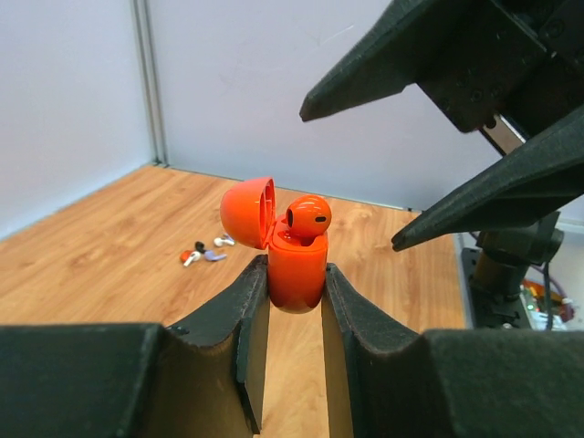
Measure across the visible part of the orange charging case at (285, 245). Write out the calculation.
Real size ≈ 4.8 cm
Opposite edges: (243, 182), (320, 298)
Size in the image = √((320 - 243)² + (298 - 182)²) = 139 px
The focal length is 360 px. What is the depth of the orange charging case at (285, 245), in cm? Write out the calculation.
Distance = focal length · real size / size in the image = 360 · 4.8 / 139 = 12.4 cm
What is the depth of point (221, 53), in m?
0.786
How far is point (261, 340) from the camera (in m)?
0.111
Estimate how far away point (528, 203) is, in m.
0.152
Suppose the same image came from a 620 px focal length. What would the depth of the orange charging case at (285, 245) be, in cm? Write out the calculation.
Distance = focal length · real size / size in the image = 620 · 4.8 / 139 = 21.4 cm
